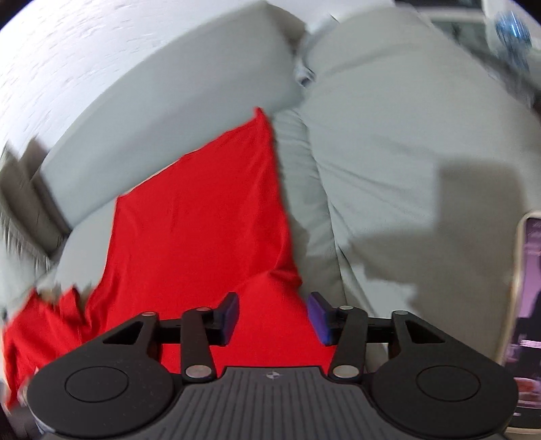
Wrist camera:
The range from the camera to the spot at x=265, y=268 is 250 mm.
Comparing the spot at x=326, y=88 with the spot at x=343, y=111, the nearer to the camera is the spot at x=343, y=111.
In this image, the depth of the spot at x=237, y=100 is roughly 456 mm.
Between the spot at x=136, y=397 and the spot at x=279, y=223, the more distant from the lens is the spot at x=279, y=223.
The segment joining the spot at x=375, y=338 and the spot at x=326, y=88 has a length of 383 mm.
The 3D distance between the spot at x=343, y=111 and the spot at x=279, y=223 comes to 179 mm.
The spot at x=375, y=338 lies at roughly 84 mm from the camera.
